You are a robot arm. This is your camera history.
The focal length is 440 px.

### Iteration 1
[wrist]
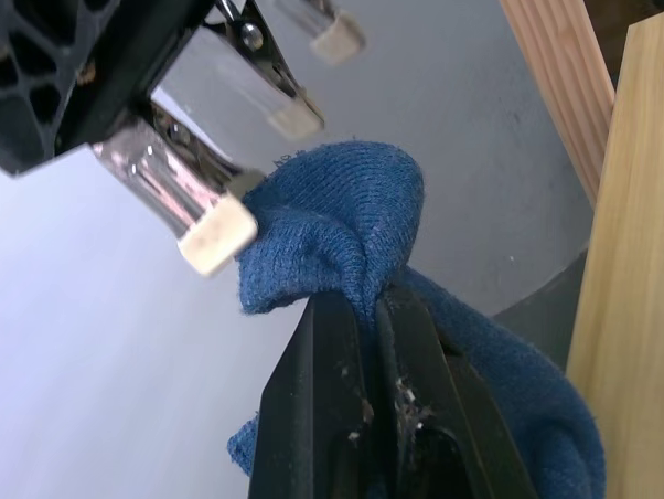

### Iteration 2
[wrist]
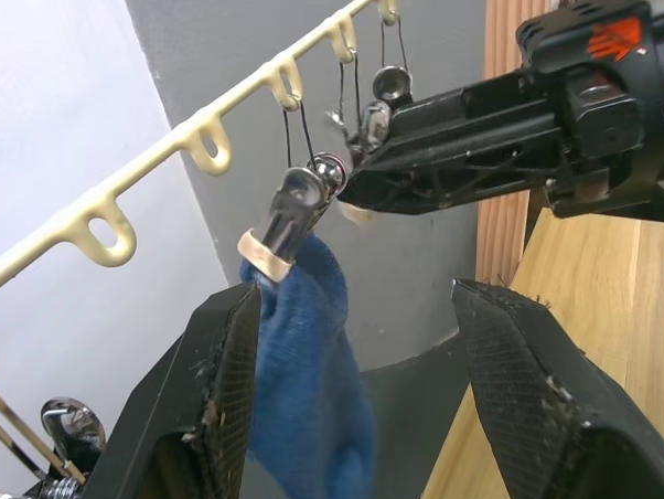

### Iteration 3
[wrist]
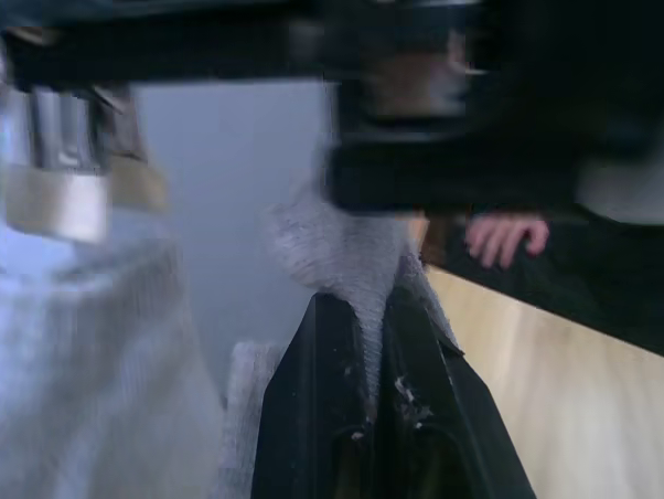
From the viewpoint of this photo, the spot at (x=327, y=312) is 2.9 inches away.
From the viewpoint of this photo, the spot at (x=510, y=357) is 13.9 inches away.
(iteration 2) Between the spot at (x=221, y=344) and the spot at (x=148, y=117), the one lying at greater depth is the spot at (x=148, y=117).
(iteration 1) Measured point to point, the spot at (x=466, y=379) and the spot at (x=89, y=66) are 3.5 inches apart.
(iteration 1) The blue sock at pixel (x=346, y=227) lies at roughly 3.7 inches from the camera.
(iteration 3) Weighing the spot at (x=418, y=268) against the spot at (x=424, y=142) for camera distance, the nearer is the spot at (x=424, y=142).
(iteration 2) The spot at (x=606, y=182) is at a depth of 5.1 inches.
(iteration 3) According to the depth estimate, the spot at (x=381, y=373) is 2.8 inches from the camera.
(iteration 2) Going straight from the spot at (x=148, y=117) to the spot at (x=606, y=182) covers 27.1 inches.
